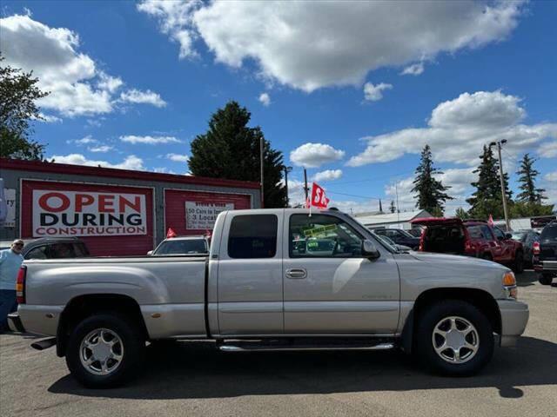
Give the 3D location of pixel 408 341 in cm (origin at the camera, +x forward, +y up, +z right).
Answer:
(499, -145, 142)

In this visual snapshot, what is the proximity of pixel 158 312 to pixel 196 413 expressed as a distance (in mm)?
1192

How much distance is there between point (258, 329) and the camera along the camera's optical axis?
16.6ft

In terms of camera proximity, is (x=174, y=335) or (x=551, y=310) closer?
(x=174, y=335)

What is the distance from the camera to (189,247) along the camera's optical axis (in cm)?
1138

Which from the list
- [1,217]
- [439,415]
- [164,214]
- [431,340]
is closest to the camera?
[439,415]

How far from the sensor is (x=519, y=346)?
247 inches

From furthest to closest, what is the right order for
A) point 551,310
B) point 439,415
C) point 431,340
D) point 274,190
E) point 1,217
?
1. point 274,190
2. point 1,217
3. point 551,310
4. point 431,340
5. point 439,415

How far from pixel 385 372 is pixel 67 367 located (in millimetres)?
3810

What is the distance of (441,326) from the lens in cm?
510

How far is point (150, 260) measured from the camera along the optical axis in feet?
17.0

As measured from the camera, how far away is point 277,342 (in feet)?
16.6

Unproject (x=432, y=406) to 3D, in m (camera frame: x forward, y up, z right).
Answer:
(4.24, -1.83, 1.43)

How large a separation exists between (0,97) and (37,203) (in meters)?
30.2

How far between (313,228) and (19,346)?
543 cm

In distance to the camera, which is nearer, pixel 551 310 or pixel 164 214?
pixel 551 310

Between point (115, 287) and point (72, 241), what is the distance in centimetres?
484

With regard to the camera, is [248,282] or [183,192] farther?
[183,192]

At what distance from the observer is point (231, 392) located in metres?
4.81

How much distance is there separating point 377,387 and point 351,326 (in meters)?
0.67

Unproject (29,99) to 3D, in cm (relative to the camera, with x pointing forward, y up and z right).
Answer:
(3991, 951, -2170)

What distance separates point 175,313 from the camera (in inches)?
198

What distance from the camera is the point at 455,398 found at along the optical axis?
4418 millimetres
